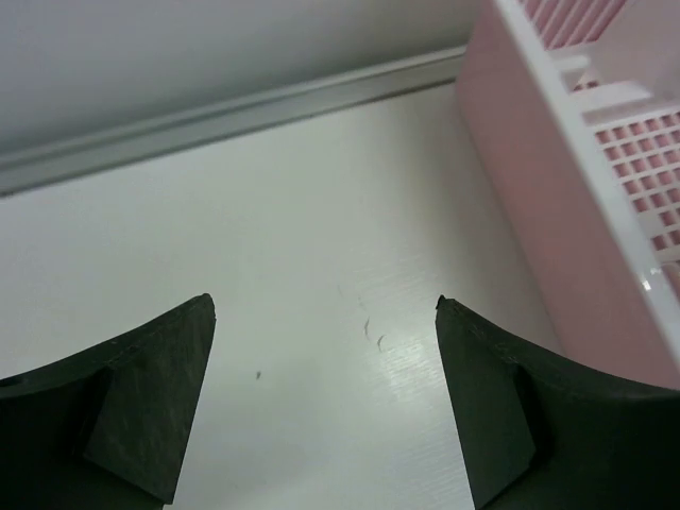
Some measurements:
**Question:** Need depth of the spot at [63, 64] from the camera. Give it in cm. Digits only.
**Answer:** 36.0

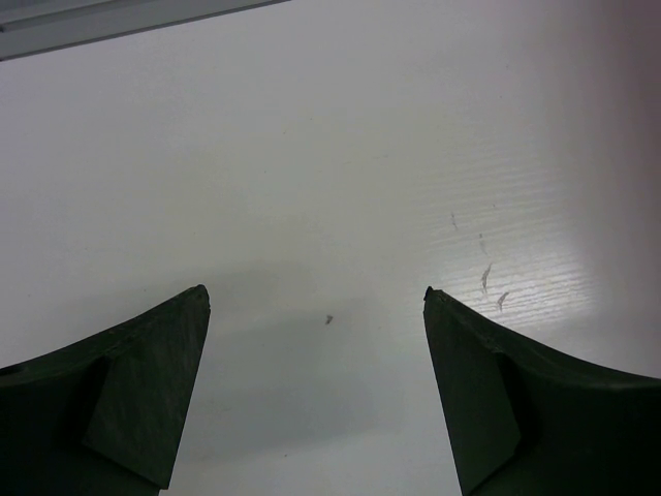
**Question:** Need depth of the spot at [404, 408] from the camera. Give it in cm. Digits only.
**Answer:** 23.8

